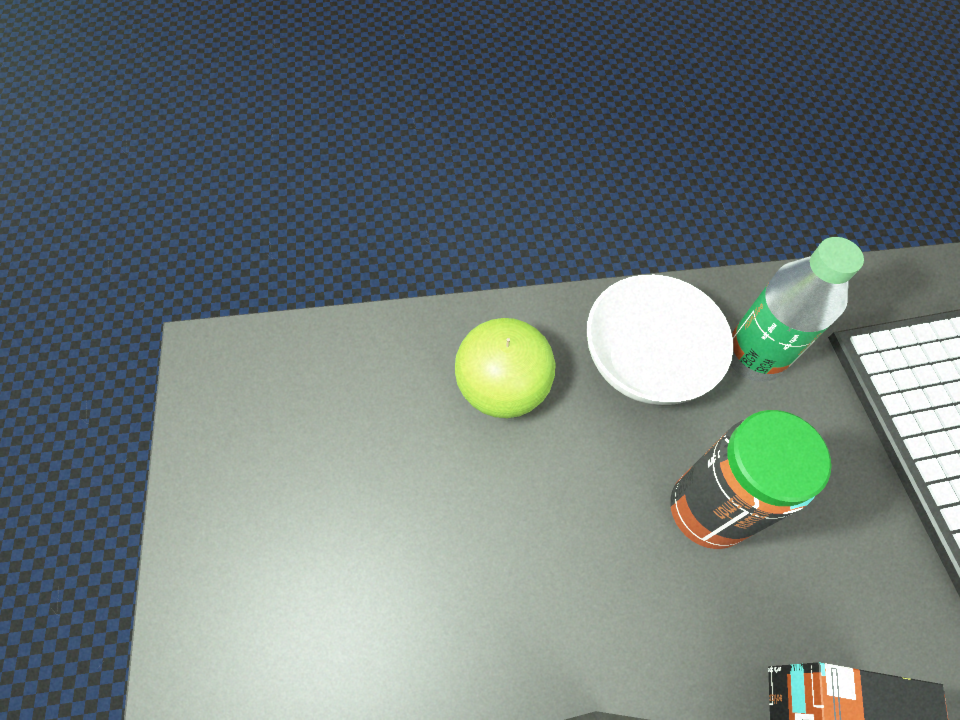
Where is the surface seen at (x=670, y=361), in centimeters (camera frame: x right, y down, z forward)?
(16.4, 0.1, 56.1)

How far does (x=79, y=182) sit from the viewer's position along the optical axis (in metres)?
1.713

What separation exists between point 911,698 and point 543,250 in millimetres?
1349

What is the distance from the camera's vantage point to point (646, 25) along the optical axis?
2043 mm

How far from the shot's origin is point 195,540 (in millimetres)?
489

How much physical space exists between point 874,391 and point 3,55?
7.892 feet

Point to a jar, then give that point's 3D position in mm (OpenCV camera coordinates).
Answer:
[751, 479], at (158, 70, 380)

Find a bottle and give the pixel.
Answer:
(794, 310)

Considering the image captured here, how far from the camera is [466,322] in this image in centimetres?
58.0

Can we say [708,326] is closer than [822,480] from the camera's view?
No

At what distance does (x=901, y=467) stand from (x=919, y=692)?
18.7 centimetres

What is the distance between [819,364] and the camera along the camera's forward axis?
0.567 meters

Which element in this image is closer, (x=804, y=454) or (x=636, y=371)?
(x=804, y=454)

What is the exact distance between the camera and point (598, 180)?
68.93 inches

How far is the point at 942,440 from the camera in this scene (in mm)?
519

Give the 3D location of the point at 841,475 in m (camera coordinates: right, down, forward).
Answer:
(0.290, 0.093, 0.522)

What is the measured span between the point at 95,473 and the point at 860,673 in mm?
1418

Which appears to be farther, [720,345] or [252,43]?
[252,43]

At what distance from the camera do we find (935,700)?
0.383m
